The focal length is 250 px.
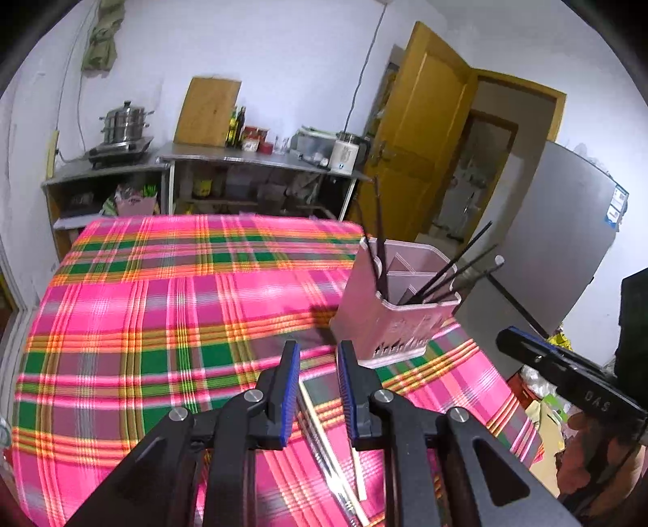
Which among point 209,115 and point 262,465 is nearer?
point 262,465

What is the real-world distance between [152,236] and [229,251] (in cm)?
17.8

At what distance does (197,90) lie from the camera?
98.6 centimetres

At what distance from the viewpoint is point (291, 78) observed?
1.191m

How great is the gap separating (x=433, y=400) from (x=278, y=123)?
5.498ft

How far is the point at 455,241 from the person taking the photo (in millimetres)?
3625

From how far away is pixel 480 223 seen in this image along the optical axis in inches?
101.26

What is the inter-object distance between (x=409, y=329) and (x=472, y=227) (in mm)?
3093

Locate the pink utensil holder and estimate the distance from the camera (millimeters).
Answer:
[399,320], 275 millimeters

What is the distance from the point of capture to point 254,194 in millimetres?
1507

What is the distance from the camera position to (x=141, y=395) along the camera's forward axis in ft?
0.638

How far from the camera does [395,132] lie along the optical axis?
1350 millimetres

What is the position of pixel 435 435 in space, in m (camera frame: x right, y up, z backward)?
(0.037, -0.049, -0.063)

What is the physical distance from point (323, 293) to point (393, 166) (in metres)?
1.460

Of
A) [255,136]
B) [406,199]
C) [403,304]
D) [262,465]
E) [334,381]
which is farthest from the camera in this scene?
[406,199]

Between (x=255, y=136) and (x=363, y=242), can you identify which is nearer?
(x=363, y=242)

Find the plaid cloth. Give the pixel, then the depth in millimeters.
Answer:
(161, 324), 273 millimeters

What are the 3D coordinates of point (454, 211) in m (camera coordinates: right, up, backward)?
(2.132, 1.164, -3.464)

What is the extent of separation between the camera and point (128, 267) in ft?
1.078
